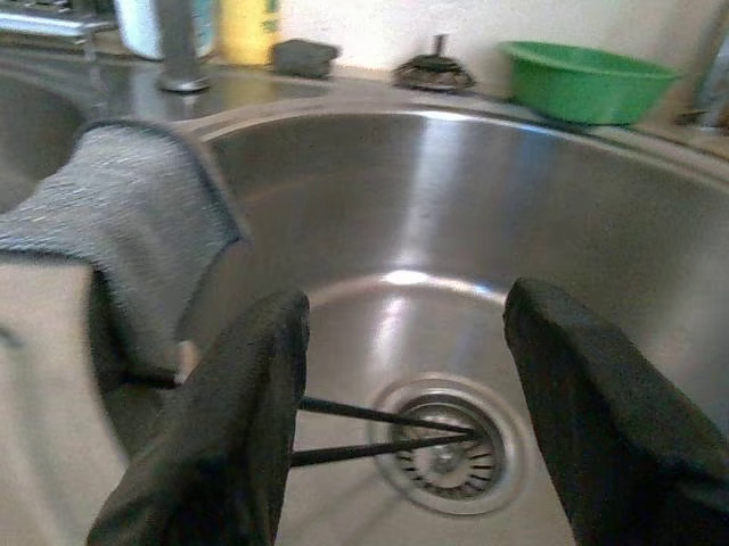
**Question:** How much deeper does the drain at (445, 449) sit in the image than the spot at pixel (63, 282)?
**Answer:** 21.2 cm.

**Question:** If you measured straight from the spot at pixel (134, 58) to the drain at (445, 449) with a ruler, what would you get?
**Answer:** 40.3 cm.

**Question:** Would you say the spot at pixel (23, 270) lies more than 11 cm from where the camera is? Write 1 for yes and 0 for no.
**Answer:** 1

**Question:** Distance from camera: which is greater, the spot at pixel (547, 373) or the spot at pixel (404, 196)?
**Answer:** The spot at pixel (404, 196).

